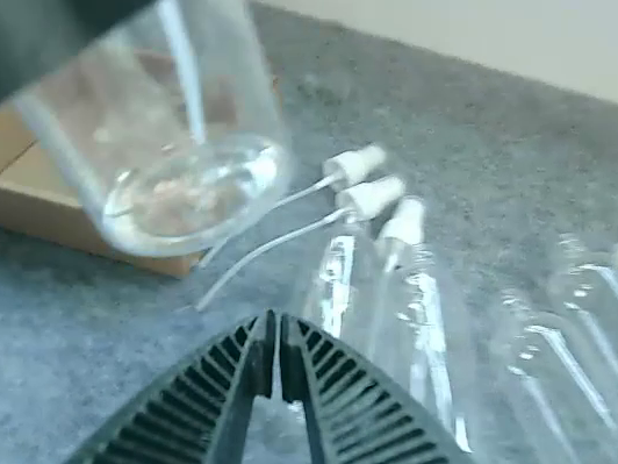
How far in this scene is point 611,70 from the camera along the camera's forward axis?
0.405m

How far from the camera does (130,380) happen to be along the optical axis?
0.241 metres

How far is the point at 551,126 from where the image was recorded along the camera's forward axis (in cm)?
39.0

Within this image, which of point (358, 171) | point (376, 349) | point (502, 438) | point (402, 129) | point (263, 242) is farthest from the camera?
point (402, 129)

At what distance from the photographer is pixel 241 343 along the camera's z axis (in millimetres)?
120

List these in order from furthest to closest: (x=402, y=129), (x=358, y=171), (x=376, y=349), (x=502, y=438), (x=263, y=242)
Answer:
1. (x=402, y=129)
2. (x=358, y=171)
3. (x=263, y=242)
4. (x=376, y=349)
5. (x=502, y=438)

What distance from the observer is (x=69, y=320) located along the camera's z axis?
0.860ft

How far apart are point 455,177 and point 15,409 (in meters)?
0.278

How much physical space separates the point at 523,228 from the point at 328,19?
29.5 centimetres

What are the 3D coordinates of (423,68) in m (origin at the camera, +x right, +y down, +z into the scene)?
(0.098, -0.140, 0.444)

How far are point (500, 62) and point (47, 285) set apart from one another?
38.4 centimetres

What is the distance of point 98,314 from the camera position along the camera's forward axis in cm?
26.5

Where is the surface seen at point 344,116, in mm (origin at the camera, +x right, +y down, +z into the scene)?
(27, -87, 392)

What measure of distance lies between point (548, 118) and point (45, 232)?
35.5 centimetres

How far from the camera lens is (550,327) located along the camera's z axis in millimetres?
268

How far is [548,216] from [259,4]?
0.352m

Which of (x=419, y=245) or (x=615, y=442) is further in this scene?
(x=419, y=245)

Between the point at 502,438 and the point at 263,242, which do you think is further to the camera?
the point at 263,242

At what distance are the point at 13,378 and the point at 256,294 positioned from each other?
11.7 centimetres

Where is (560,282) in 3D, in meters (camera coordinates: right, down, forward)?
(0.139, 0.028, 0.289)

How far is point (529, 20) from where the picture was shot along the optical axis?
41.4 cm

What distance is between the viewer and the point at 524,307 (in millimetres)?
277

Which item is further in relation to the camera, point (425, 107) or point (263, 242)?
point (425, 107)
